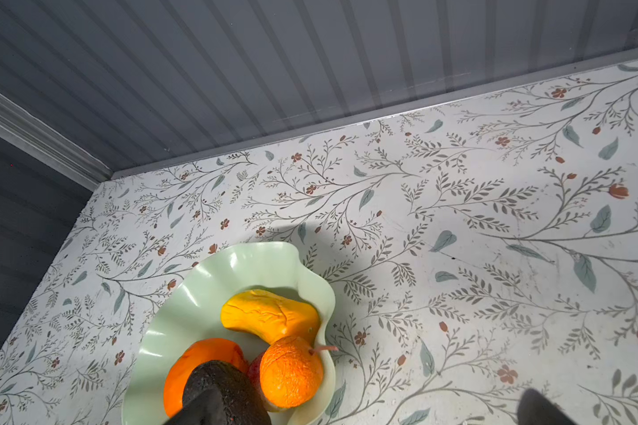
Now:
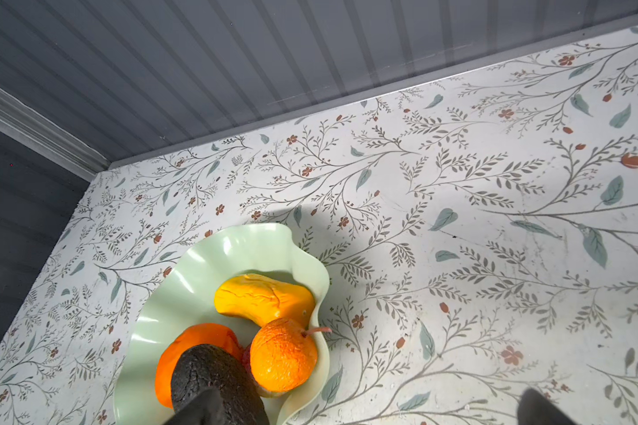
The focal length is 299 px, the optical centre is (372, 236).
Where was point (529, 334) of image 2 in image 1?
[523, 354]
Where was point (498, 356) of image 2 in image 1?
[494, 375]
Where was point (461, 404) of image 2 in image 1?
[459, 420]
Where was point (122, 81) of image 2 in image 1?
[131, 96]
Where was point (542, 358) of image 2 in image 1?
[535, 377]
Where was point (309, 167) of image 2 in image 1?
[313, 185]
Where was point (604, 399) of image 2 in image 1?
[593, 418]
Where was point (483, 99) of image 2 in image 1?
[481, 126]
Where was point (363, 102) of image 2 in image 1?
[366, 123]
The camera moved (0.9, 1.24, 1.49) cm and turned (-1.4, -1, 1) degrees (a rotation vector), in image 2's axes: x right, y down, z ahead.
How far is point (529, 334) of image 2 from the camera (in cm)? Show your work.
In image 1: (523, 354)
Lens distortion: small, but non-square pixels can throw off triangulation
Depth ~ 24.1 cm
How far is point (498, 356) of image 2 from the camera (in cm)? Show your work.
In image 1: (494, 375)
Lens distortion: small, but non-square pixels can throw off triangulation
Depth ~ 24.3 cm
